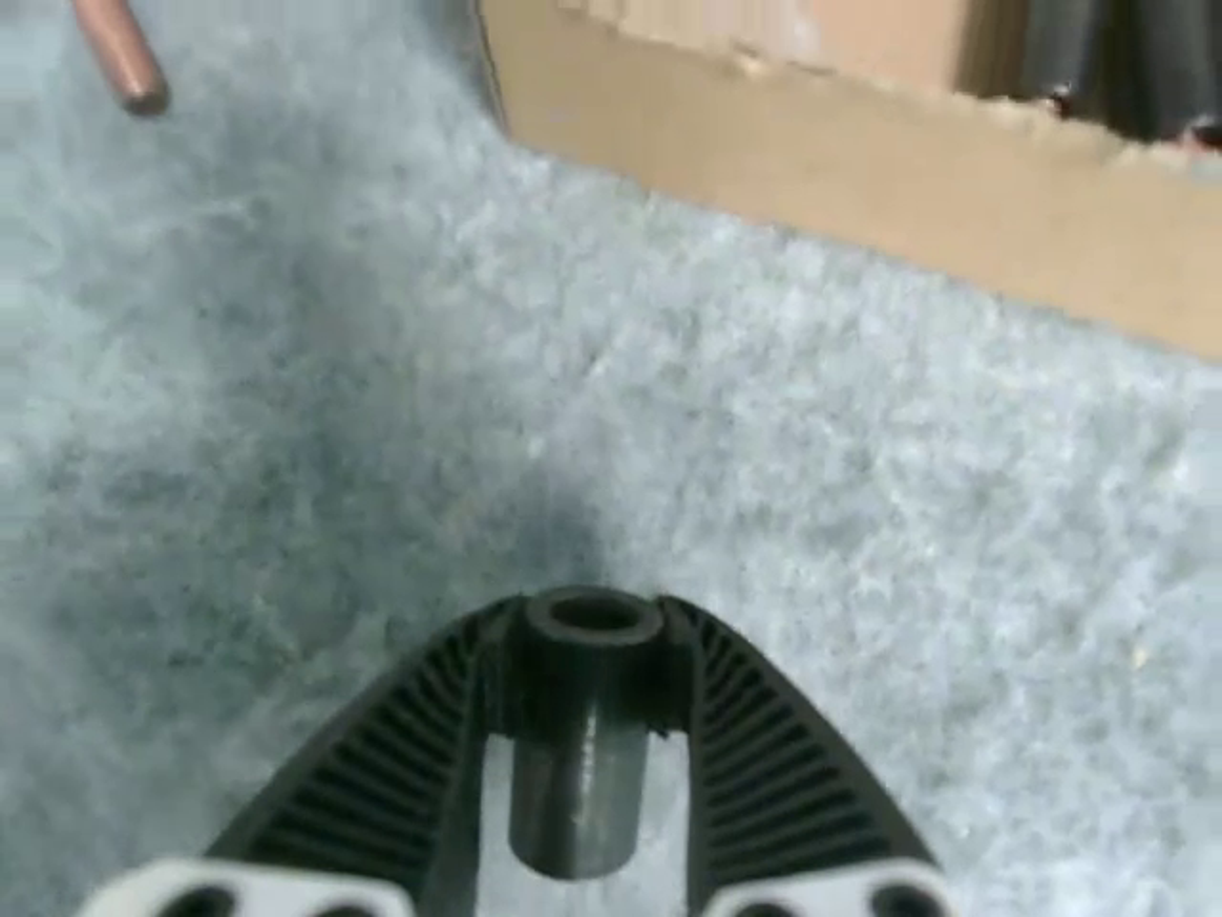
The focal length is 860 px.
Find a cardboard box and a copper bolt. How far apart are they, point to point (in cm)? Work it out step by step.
Cardboard box: at (829, 119), depth ≈ 13.2 cm
Copper bolt: at (128, 77), depth ≈ 16.8 cm
Offset in the image plane ≈ 13.1 cm
Depth offset = 16.8 - 13.2 = 3.6 cm
Distance = sqrt(offset in the image plane^2 + depth offset^2) = sqrt(13.1^2 + 3.6^2) = 13.6 cm
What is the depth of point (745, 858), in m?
0.081
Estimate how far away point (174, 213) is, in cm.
16.9
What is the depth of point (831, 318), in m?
0.166
